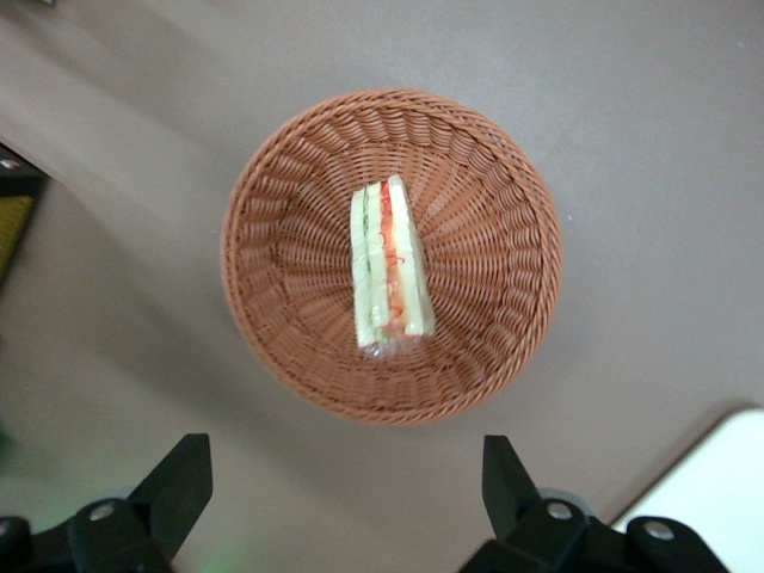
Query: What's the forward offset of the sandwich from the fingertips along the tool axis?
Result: 203mm
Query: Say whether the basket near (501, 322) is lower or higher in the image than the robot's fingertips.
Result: higher
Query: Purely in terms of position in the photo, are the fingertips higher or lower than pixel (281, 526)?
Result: higher
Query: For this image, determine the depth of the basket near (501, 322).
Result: 428mm
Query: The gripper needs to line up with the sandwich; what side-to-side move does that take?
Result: 15mm to the right
